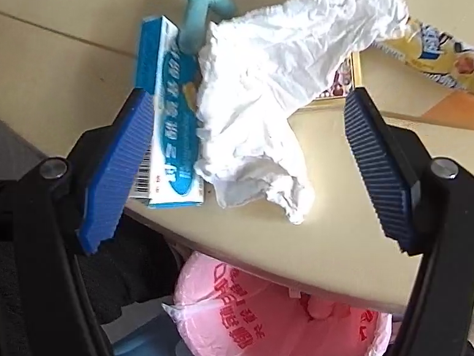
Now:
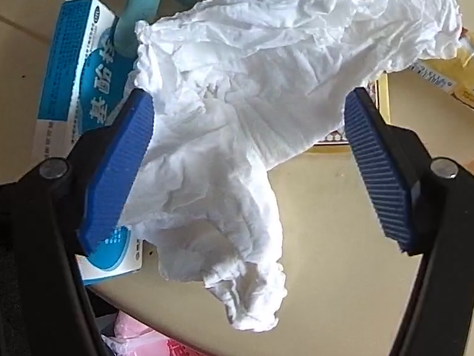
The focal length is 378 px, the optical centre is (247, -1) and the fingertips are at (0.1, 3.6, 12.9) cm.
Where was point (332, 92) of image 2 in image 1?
[322, 67]
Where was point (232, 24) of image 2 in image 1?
[259, 29]
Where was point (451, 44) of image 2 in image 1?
[398, 28]
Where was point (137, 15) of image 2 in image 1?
[192, 26]
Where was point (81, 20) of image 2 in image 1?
[157, 32]
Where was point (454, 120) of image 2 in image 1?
[412, 81]
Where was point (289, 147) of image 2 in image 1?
[298, 102]
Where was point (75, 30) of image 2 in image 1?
[153, 40]
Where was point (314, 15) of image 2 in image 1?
[316, 20]
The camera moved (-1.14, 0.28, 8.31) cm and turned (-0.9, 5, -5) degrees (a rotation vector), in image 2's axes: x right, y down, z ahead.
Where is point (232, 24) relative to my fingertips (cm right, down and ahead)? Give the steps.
Same point in image 1: (259, 29)
Lens distortion: small
Without the rotation = (259, 29) rotated by (0.9, -5, 5) degrees = (224, 23)
Shift in x = 224 - 232 = -8 px, too small to triangulate
Estimated depth ≈ 13.0 cm
Right of the camera = (x - centre x) * depth / focal length = (232 - 247) * 13.0 / 378 = -0.5 cm
Down from the camera = (y - centre y) * depth / focal length = (24 - (-1)) * 13.0 / 378 = 0.9 cm
Offset = (right, down, depth) - fingertips = (-0.5, 0.9, 13.0) - (0.1, 3.6, 12.9) = (-0.6, -2.7, 0.1) cm
Between the fingers? no
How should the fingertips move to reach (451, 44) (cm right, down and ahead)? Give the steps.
Same point in image 1: (398, 28)
Lens distortion: too large to triangulate
Estimated depth ≈ 12.5 cm
Right of the camera ≈ 7.6 cm
Down from the camera ≈ 1.7 cm
Offset = (right, down, depth) - fingertips = (7.6, 1.7, 12.5) - (0.1, 3.6, 12.9) = (7.5, -1.9, -0.4) cm
Between the fingers? no
